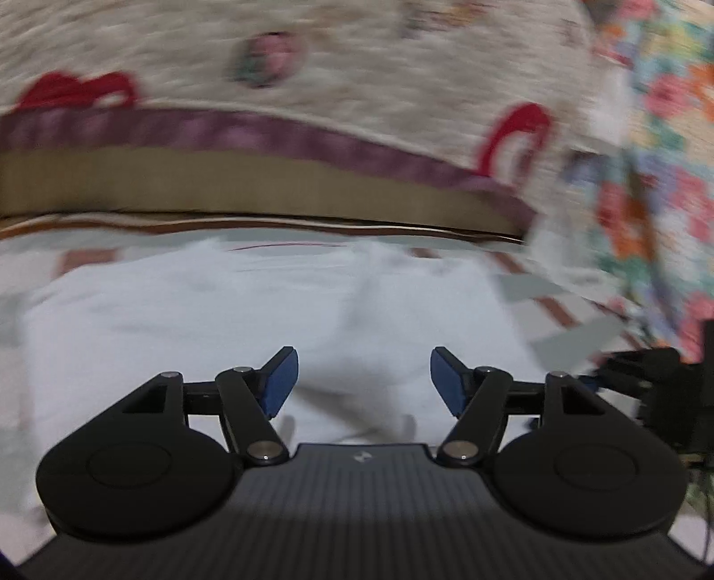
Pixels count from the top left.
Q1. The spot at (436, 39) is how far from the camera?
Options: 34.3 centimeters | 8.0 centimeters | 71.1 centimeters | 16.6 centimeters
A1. 34.3 centimeters

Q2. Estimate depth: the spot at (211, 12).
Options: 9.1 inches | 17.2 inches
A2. 9.1 inches

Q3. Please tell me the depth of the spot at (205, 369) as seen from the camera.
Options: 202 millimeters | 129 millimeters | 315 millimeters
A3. 202 millimeters

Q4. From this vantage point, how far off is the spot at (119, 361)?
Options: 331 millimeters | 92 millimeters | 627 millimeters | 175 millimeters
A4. 175 millimeters

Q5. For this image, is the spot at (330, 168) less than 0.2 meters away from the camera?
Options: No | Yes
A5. No

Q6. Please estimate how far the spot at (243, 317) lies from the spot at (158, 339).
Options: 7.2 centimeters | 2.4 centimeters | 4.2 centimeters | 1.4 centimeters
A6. 7.2 centimeters

